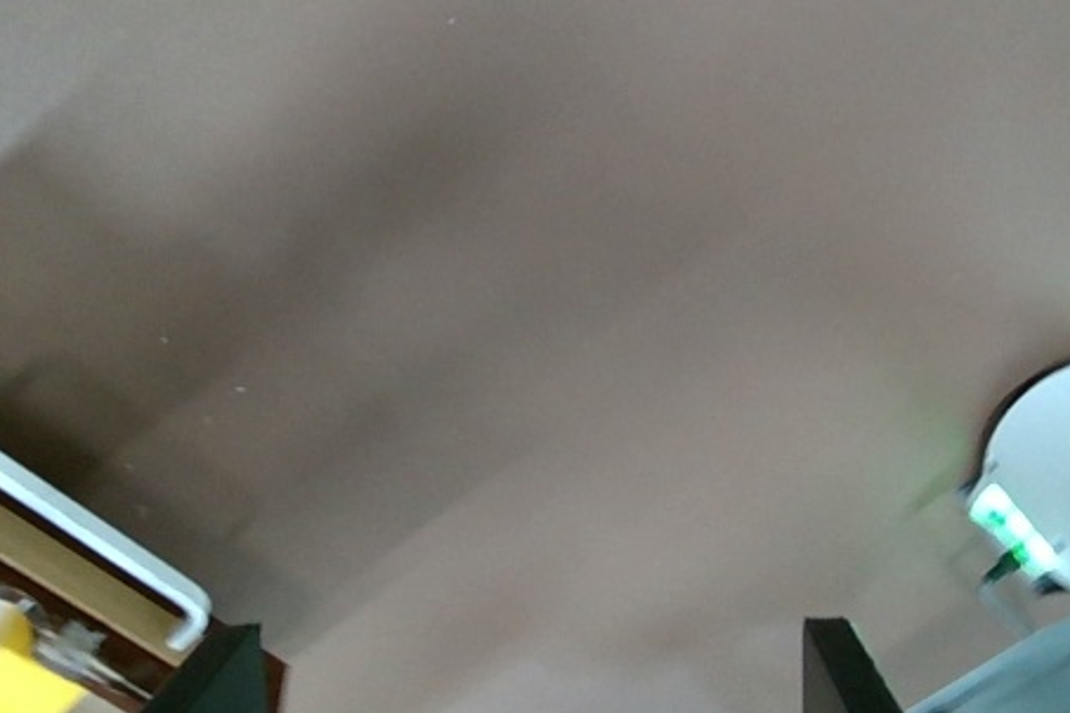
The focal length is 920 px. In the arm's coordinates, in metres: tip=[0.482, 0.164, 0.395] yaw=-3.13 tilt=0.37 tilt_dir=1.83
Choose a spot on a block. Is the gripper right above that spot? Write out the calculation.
Block: at (12, 683)
Spot straight below the gripper: (501, 89)
Gap right in the image: about -0.259 m
Gap up in the image: about -0.244 m
Image right, in the arm's axes = (cos(yaw), sin(yaw)) = (cos(-3.13), sin(-3.13)) = (-1.000, -0.012)
Image up, in the arm's axes = (-sin(yaw), cos(yaw)) = (0.012, -1.000)
Move = gap right * image right + gap up * image up = -0.259 * (-1.000, -0.012) + (-0.244) * (0.012, -1.000) = (0.256, 0.247) m
Goal = tip + move = (0.482, 0.164) + (0.256, 0.247) = (0.738, 0.411) m
Distance to move = sqrt(0.256^2 + 0.247^2) = 0.356 m
Lined up (within 0.02 m)? 0.356 >= 0.02, so no
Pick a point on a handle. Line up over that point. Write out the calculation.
Handle: at (60, 511)
Spot straight below the gripper: (501, 89)
Gap right in the image: about -0.222 m
Gap up in the image: about -0.157 m
Image right, in the arm's axes = (cos(yaw), sin(yaw)) = (cos(-3.13), sin(-3.13)) = (-1.000, -0.012)
Image up, in the arm's axes = (-sin(yaw), cos(yaw)) = (0.012, -1.000)
Move = gap right * image right + gap up * image up = -0.222 * (-1.000, -0.012) + (-0.157) * (0.012, -1.000) = (0.220, 0.160) m
Goal = tip + move = (0.482, 0.164) + (0.220, 0.160) = (0.702, 0.324) m
Distance to move = sqrt(0.220^2 + 0.160^2) = 0.272 m
Lined up to begin with (within 0.02 m)? 0.272 >= 0.02, so no
